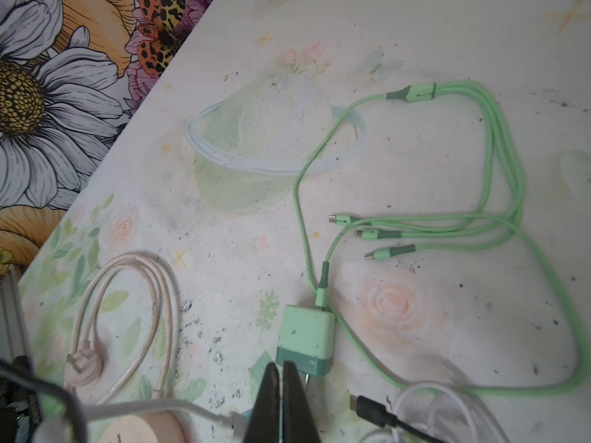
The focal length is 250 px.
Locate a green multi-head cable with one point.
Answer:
(501, 161)

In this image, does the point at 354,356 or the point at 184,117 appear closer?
the point at 354,356

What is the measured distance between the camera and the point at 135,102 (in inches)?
20.08

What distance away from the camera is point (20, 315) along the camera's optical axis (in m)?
0.400

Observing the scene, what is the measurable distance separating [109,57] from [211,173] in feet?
1.131

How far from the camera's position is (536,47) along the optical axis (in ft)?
0.757

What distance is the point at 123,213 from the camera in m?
0.378

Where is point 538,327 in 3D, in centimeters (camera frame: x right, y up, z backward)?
(15.6, -6.4, -16.7)

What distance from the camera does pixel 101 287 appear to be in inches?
13.13

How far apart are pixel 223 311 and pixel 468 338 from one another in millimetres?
212

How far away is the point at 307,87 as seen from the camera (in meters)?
0.316

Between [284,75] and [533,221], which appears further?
[284,75]

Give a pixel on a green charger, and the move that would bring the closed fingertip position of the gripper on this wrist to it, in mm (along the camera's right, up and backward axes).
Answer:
[305, 342], offset (14, -33, -97)

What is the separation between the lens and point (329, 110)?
291 millimetres

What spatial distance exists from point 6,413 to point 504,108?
0.616m

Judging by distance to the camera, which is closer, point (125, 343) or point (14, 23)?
point (125, 343)

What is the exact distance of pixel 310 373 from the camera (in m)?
0.180

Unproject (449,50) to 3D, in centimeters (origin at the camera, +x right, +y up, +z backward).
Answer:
(14.9, 15.6, -26.0)

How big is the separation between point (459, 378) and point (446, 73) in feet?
0.811
